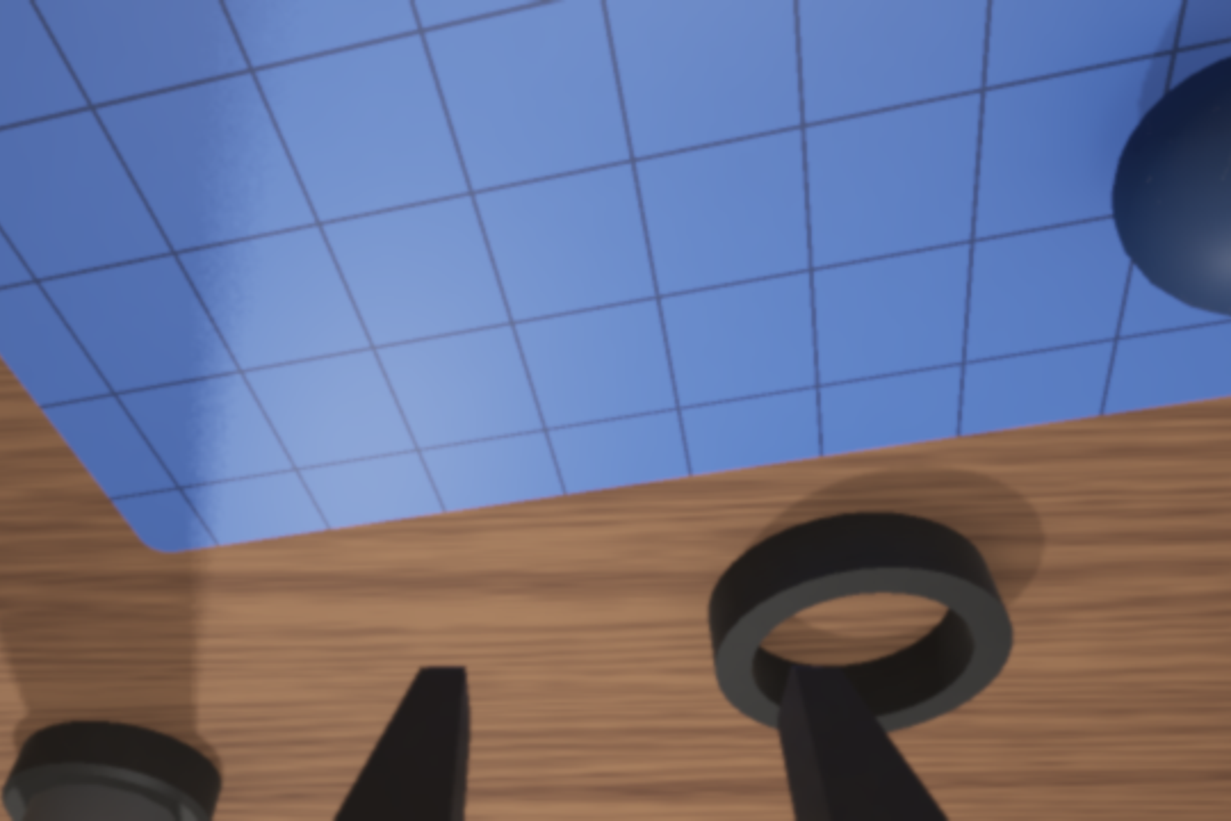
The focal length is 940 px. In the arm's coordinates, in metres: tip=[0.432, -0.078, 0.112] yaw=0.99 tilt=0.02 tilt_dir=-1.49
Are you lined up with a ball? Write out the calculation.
Ball: pixel (1209, 188)
Going straight down, the gripper lands at: (601, 202)
Offset right in the image ≈ 0.118 m
Offset up in the image ≈ 0.028 m
Image right, in the arm's axes = (cos(yaw), sin(yaw)) = (cos(0.99), sin(0.99)) = (0.549, 0.836)
Image up, in the arm's axes = (-sin(yaw), cos(yaw)) = (-0.836, 0.549)
Move = offset right × image right + offset up × image up = 0.118 × (0.549, 0.836) + 0.028 × (-0.836, 0.549) = (0.041, 0.114) m
Target = tip + move = (0.432, -0.078) + (0.041, 0.114) = (0.473, 0.036) m
Distance to move = √(0.041² + 0.114²) = 0.121 m
Lined up (within 0.02 m)? 0.121 ≥ 0.02, so no
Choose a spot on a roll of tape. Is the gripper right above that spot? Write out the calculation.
Roll of tape: pixel (862, 566)
Going straight down, the gripper lands at: (601, 202)
Offset right in the image ≈ 0.086 m
Offset up in the image ≈ -0.116 m
Image right, in the arm's axes = (cos(yaw), sin(yaw)) = (cos(0.99), sin(0.99)) = (0.549, 0.836)
Image up, in the arm's axes = (-sin(yaw), cos(yaw)) = (-0.836, 0.549)
Move = offset right × image right + offset up × image up = 0.086 × (0.549, 0.836) + (-0.116) × (-0.836, 0.549) = (0.144, 0.008) m
Target = tip + move = (0.432, -0.078) + (0.144, 0.008) = (0.576, -0.070) m
Distance to move = √(0.144² + 0.008²) = 0.144 m
Lined up (within 0.02 m)? 0.144 ≥ 0.02, so no
